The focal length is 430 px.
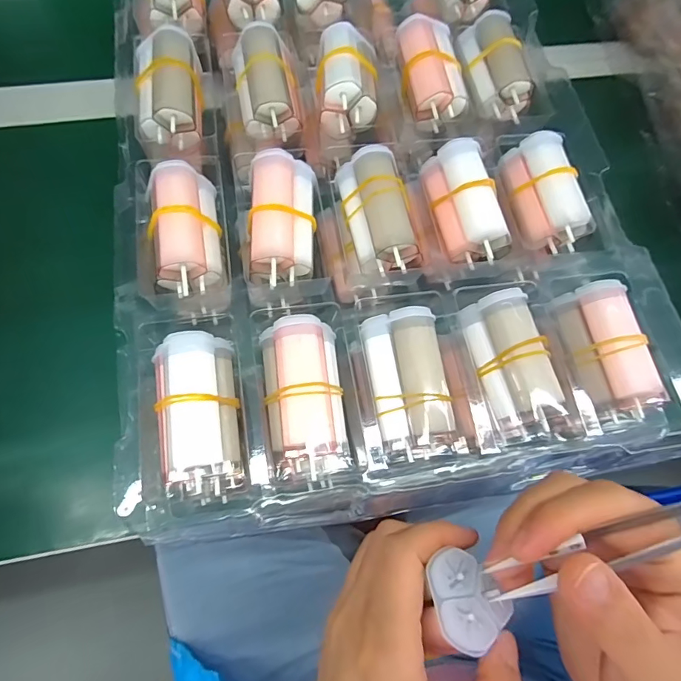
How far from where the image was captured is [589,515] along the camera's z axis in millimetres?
163

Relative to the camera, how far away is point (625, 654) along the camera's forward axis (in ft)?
0.47

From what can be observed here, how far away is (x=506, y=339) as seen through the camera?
0.702ft

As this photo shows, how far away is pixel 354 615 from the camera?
176 millimetres

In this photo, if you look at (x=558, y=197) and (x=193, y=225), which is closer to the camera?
(x=193, y=225)

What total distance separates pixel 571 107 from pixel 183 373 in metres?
0.28

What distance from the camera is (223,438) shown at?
0.621 ft

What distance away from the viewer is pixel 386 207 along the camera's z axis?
0.23m

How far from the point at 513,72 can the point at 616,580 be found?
0.28 m

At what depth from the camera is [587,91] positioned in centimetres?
40.4

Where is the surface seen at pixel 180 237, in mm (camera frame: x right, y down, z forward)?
(-80, -51, 210)

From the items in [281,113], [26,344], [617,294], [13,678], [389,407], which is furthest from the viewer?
[13,678]

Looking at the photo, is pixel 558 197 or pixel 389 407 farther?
pixel 558 197

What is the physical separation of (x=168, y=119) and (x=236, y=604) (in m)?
0.35

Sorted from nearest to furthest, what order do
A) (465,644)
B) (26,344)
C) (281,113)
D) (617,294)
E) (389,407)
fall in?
(465,644) → (389,407) → (617,294) → (281,113) → (26,344)

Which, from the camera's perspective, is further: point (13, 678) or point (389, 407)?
point (13, 678)

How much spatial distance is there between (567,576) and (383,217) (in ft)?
0.57

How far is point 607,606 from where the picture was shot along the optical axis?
14.4 centimetres

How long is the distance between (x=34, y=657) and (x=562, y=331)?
0.91 m

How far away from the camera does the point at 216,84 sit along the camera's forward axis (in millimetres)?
311

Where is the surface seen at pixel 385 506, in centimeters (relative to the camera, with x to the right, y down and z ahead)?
(2.1, 8.2, 21.1)

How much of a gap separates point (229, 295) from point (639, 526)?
0.731 feet

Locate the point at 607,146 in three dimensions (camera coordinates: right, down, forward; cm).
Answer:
(22.8, -16.6, 39.2)
